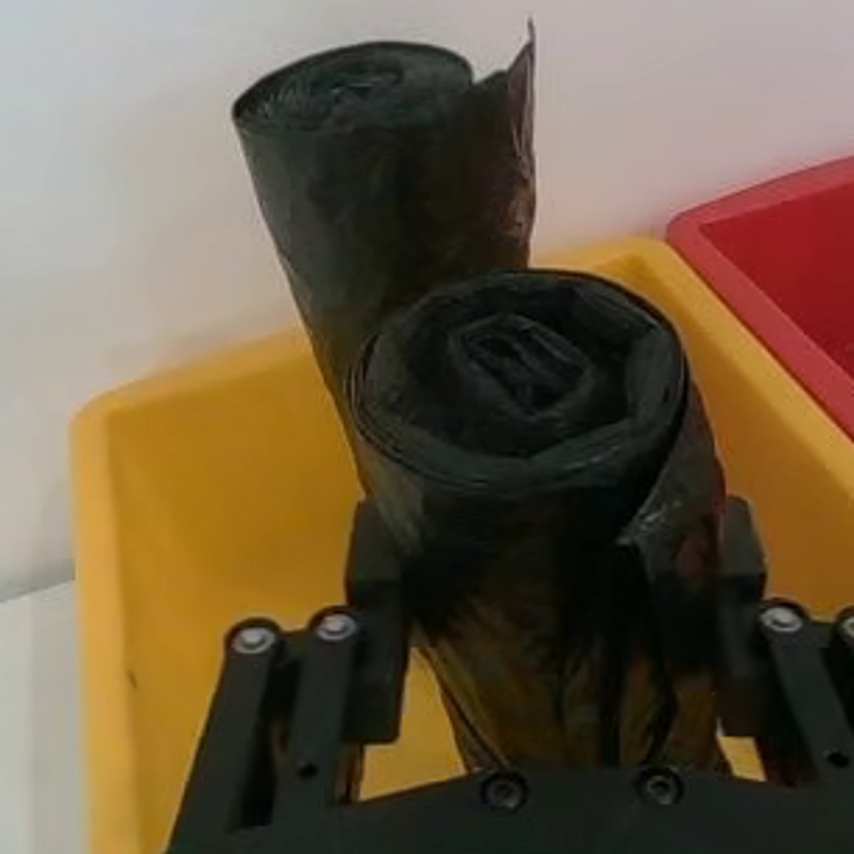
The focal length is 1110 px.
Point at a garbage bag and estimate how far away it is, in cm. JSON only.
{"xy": [389, 160], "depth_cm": 20.3}
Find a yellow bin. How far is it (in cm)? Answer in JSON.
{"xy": [216, 481], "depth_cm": 33.2}
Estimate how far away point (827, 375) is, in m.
0.281
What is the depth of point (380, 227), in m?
0.210
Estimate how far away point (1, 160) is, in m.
0.290
